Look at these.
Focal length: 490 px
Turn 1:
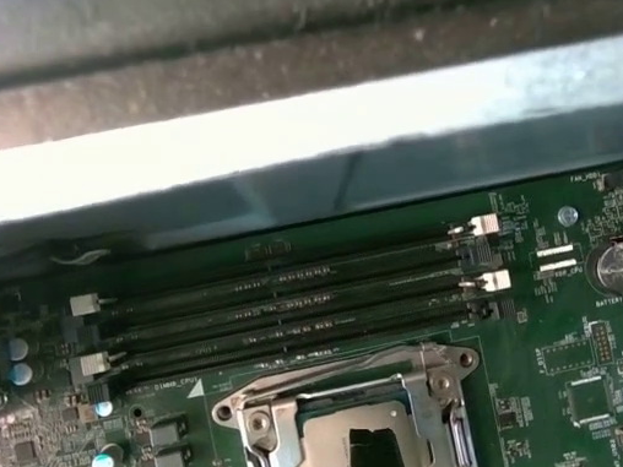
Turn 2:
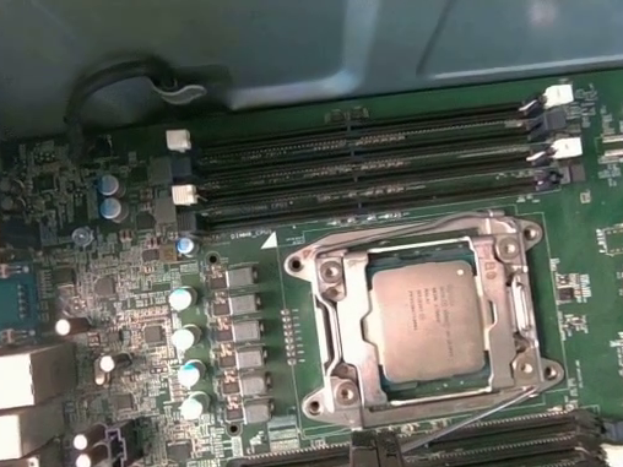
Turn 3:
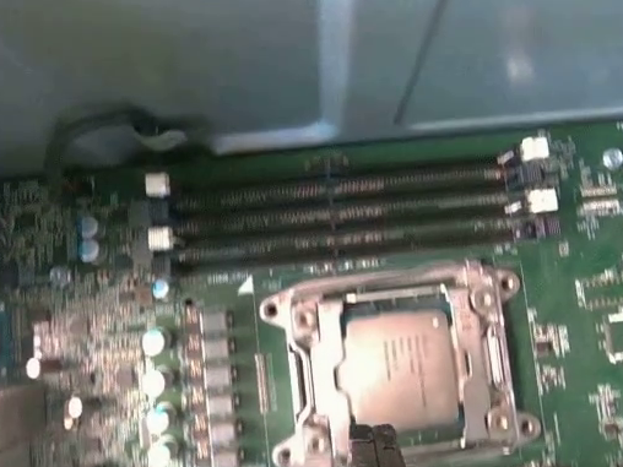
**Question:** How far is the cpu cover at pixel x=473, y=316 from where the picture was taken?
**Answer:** 18.1 cm

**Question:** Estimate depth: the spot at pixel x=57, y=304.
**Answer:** 19.5 cm

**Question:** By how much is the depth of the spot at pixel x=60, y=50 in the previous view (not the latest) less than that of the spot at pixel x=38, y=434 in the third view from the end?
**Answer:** 3.8 cm

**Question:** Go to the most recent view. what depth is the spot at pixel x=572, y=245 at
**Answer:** 19.1 cm

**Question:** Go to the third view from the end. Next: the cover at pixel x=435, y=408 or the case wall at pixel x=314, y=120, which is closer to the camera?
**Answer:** the case wall

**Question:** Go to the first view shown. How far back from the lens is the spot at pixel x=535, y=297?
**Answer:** 18.5 cm

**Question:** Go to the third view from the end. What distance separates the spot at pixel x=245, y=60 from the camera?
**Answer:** 3.9 cm

